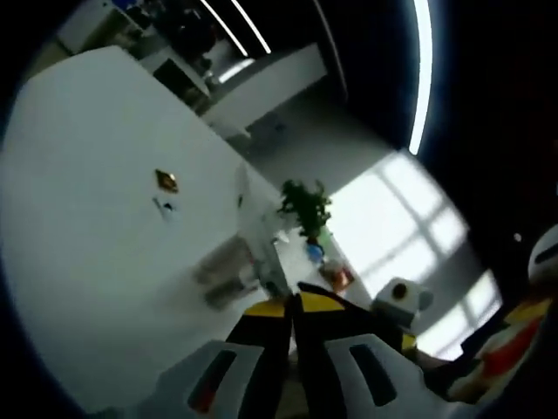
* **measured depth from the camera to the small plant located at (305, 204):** 1.05 meters.
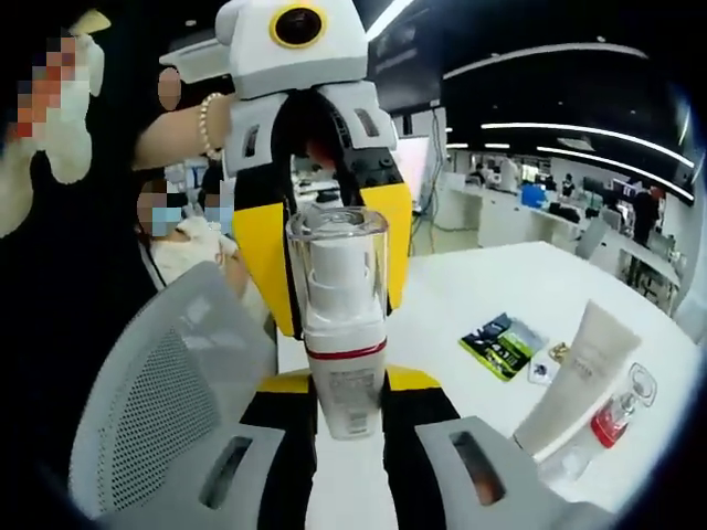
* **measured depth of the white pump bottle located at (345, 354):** 0.07 meters.
